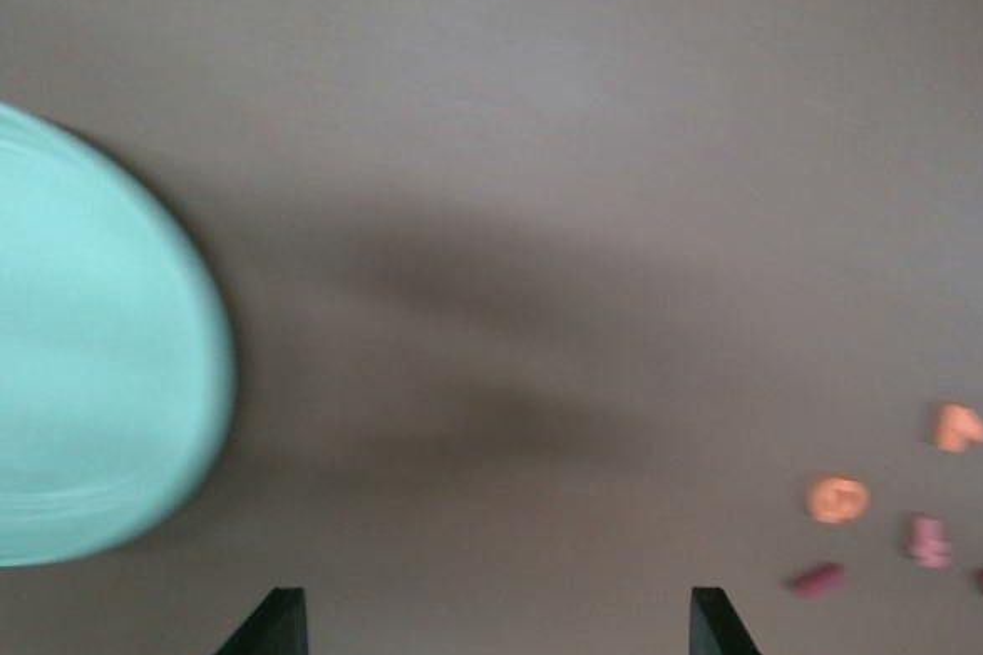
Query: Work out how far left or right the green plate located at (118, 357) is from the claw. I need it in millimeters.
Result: 174 mm left
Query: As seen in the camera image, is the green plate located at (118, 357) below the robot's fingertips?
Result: no
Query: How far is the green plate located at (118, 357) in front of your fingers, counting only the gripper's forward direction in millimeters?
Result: 120 mm
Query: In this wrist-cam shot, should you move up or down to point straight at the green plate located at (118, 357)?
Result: up
